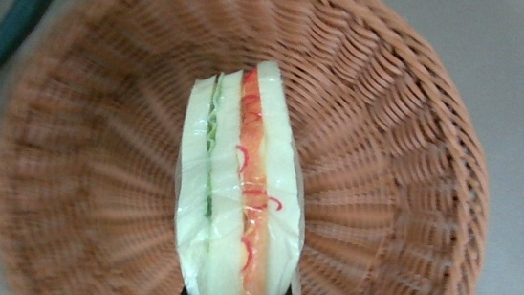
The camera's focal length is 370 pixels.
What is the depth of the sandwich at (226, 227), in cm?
13.6
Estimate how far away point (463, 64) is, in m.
0.242
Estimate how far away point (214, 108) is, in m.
0.156
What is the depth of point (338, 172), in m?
0.243
